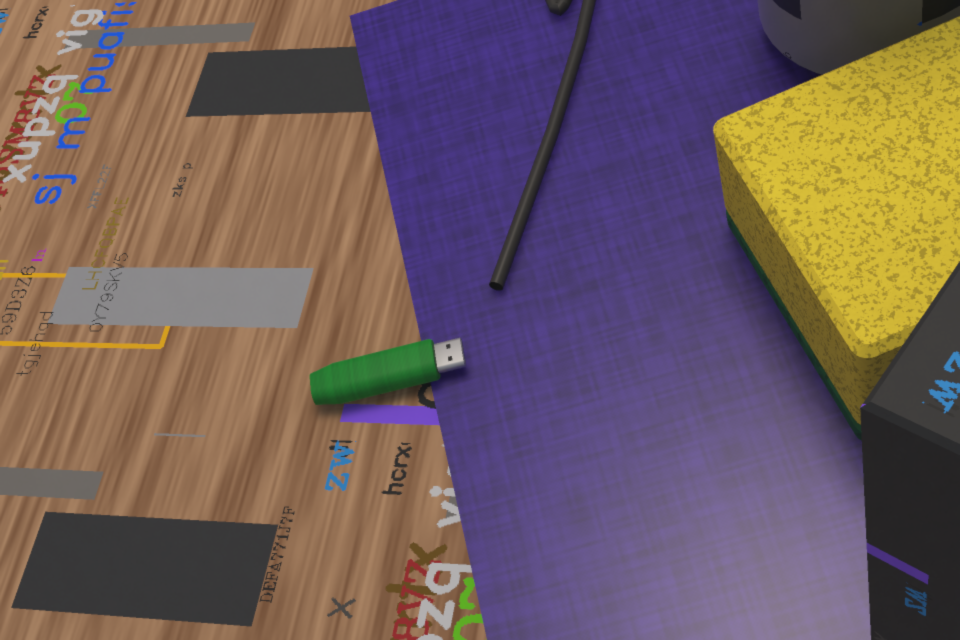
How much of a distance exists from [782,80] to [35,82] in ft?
0.744

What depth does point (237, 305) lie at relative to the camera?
0.393 m

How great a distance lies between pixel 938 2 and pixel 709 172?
0.068 m

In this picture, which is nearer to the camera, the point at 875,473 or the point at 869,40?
the point at 875,473

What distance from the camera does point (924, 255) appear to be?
0.308 metres

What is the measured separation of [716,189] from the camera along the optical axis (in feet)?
1.238

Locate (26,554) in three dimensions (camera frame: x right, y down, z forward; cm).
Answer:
(-11.0, 5.7, 36.4)

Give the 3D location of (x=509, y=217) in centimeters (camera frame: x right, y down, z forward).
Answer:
(0.8, -2.6, 38.8)

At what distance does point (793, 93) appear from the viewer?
0.340 meters

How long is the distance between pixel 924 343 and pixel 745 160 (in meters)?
0.172

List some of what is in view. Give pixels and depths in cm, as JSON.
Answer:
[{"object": "plug", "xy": [385, 371], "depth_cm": 36.1}]

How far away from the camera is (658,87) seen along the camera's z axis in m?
0.401

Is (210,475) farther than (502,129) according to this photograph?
No

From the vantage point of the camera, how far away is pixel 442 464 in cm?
35.1

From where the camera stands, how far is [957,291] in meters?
0.168

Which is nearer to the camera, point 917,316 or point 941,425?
point 941,425

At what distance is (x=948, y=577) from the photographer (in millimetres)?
183

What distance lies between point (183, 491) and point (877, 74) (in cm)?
19.0
